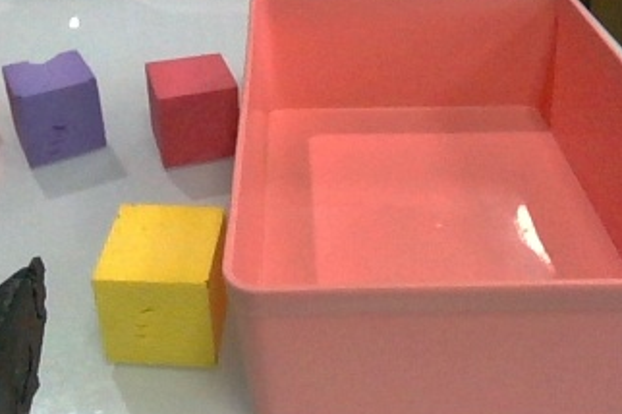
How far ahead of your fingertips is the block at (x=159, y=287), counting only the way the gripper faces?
Approximately 8.2 in
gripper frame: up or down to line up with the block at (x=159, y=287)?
Down
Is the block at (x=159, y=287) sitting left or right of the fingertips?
Left
